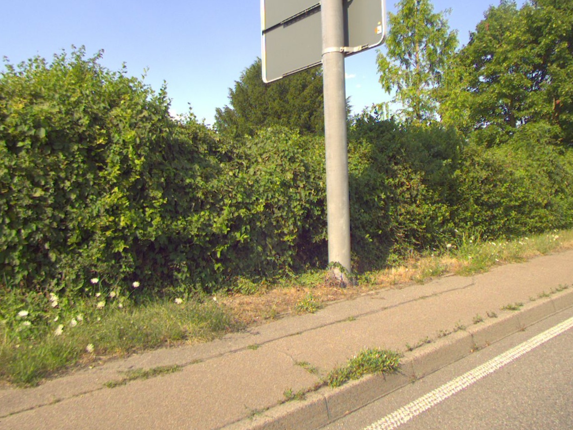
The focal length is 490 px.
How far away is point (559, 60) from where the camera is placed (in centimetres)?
2524

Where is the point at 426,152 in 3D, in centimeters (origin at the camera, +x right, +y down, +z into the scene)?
(254, -110, 907)

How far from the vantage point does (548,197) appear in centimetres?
1301

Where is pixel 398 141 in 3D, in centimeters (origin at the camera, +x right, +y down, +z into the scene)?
(193, -123, 855)

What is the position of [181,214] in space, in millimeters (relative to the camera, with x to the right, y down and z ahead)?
(-1193, -11, 5485)

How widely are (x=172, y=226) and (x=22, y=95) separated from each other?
200 cm

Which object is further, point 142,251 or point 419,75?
point 419,75

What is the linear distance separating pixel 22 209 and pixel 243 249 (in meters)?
2.73

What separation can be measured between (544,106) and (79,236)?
2207 centimetres

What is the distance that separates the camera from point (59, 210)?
4550 mm

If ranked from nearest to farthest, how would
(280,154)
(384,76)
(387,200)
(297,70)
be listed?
(280,154) < (297,70) < (387,200) < (384,76)

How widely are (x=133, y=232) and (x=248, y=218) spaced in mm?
1743

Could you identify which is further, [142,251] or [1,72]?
[142,251]

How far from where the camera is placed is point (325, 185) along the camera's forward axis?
7.04 meters

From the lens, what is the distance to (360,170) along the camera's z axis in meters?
7.82

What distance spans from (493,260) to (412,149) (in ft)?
7.25

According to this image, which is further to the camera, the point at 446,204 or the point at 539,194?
the point at 539,194

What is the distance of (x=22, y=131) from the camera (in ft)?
14.5

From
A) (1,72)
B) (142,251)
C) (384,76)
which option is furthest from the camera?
(384,76)

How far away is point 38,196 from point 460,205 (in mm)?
7466

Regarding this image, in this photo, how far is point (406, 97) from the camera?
57.0ft

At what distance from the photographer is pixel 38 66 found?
539 centimetres

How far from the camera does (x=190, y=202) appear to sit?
218 inches
